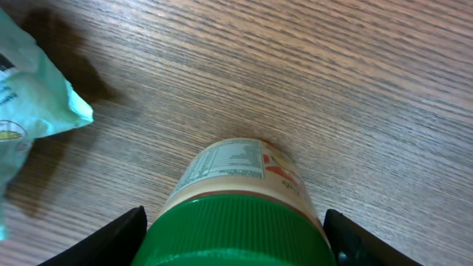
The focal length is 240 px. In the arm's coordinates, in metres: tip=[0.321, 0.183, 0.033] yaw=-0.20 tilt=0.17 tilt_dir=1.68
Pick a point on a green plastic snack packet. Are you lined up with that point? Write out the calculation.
Green plastic snack packet: at (45, 110)
Where the gripper would land: (238, 172)
Gap right in the picture ≈ -0.082 m
Gap up in the picture ≈ 0.041 m
Picture right, in the arm's axes = (cos(yaw), sin(yaw)) = (cos(-0.20), sin(-0.20)) = (0.980, -0.199)
Picture up, in the arm's axes = (-sin(yaw), cos(yaw)) = (0.199, 0.980)
Move = gap right × picture right + gap up × picture up = -0.082 × (0.980, -0.199) + 0.041 × (0.199, 0.980) = (-0.072, 0.056) m
Goal = tip + move = (0.321, 0.183) + (-0.072, 0.056) = (0.249, 0.239) m
Distance to move = √((-0.072)² + 0.056²) = 0.091 m
Lined up (within 0.02 m)? 0.091 ≥ 0.02, so no
